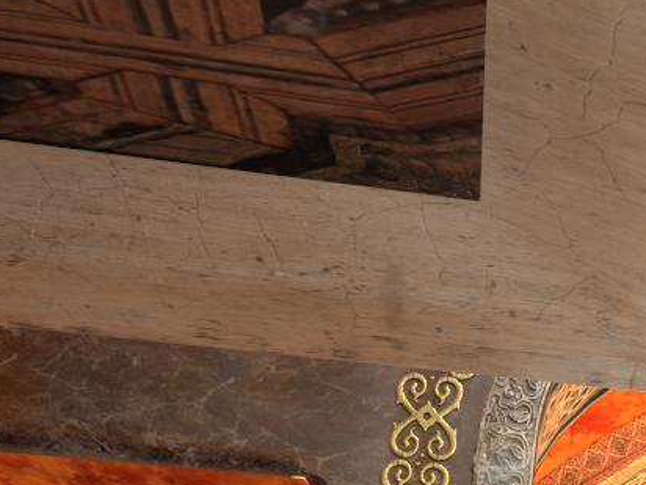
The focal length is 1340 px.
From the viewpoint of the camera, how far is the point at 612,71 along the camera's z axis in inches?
84.4

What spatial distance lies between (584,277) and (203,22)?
35.8 inches

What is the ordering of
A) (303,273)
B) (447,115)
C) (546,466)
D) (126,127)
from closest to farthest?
(447,115) < (126,127) < (303,273) < (546,466)

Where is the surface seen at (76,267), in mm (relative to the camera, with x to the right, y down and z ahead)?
(-478, 64, 3062)

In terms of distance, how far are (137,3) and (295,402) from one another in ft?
10.2

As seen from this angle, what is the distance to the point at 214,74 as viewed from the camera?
248cm

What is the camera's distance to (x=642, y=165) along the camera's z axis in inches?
92.0

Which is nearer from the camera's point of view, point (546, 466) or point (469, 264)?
point (469, 264)

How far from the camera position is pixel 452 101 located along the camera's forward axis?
241 cm

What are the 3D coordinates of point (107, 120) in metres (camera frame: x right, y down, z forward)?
(-0.36, -0.20, 2.69)

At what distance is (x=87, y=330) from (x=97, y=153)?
26.9 inches

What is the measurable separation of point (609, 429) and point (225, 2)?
659cm

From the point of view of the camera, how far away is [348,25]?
7.47 feet

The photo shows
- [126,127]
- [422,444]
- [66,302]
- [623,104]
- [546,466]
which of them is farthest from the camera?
[546,466]

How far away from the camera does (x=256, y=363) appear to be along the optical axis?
5.38m

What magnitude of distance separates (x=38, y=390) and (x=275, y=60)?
3239mm

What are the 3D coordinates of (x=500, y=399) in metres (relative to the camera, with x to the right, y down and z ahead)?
(0.63, 0.57, 5.12)

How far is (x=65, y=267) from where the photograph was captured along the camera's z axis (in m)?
3.07

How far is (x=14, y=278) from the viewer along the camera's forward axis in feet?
10.4

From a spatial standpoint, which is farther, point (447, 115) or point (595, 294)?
point (595, 294)

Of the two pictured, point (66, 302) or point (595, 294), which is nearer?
point (595, 294)

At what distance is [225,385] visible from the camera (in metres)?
5.35

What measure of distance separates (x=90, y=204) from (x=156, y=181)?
0.50 feet
